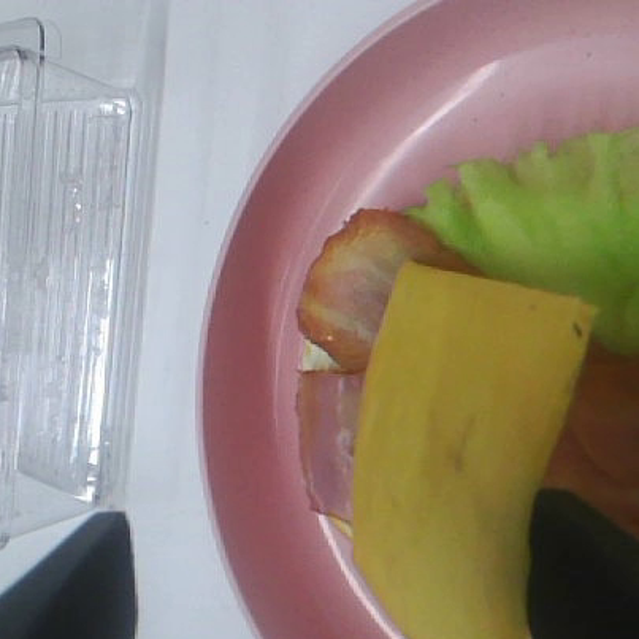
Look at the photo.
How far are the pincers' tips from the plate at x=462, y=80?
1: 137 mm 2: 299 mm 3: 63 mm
1
